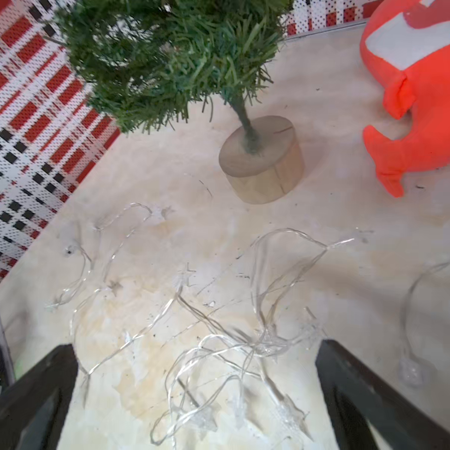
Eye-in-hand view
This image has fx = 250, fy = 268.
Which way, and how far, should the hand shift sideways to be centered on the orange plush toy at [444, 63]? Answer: Lining my fingers up with the orange plush toy at [444, 63] takes a sideways move of 21.3 cm right.
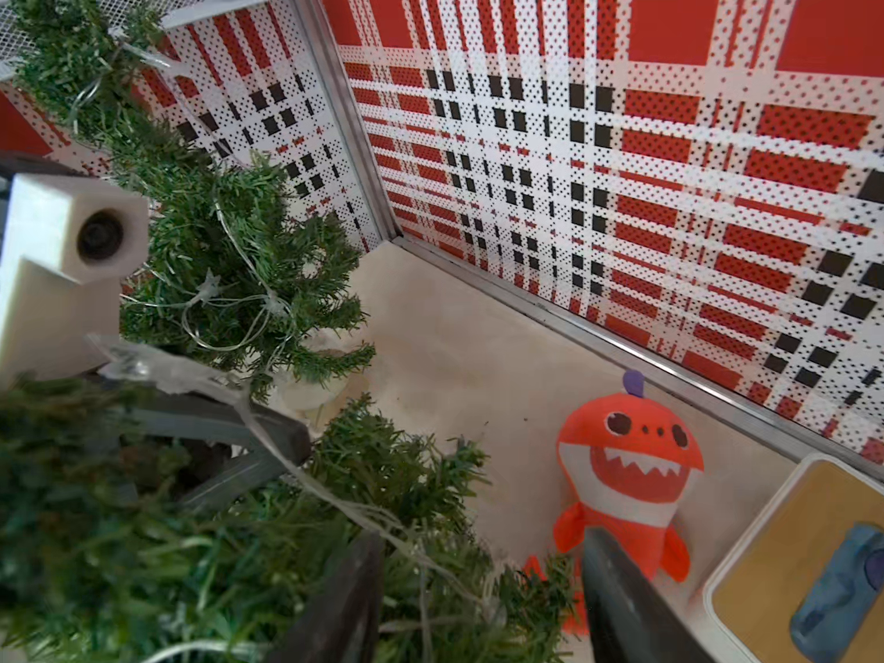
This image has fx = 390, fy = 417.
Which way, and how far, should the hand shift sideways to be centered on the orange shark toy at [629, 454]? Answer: Lining my fingers up with the orange shark toy at [629, 454] takes a sideways move of 13.0 cm right.
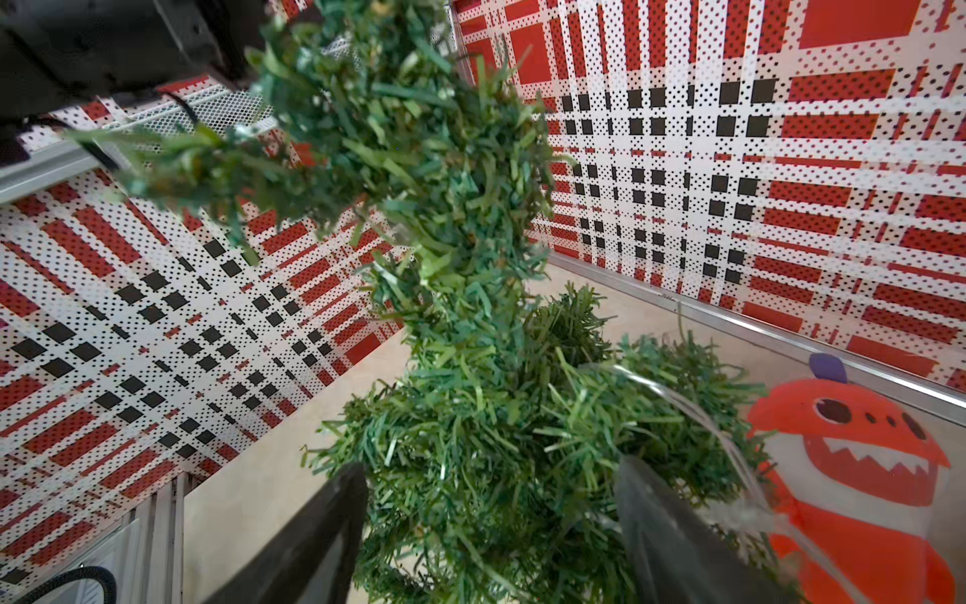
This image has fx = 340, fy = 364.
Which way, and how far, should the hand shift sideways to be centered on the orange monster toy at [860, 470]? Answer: Lining my fingers up with the orange monster toy at [860, 470] takes a sideways move of 28.0 cm right.
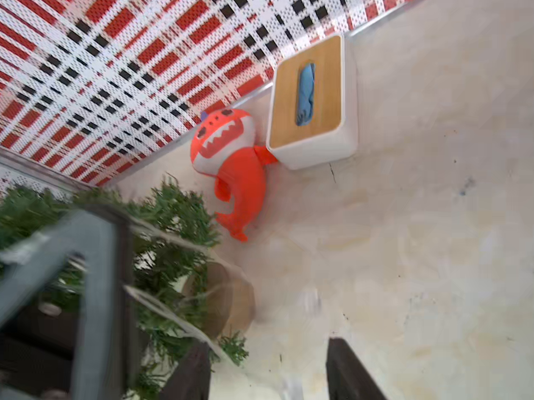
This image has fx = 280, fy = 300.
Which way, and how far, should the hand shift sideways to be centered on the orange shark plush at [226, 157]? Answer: Lining my fingers up with the orange shark plush at [226, 157] takes a sideways move of 6.5 cm left.
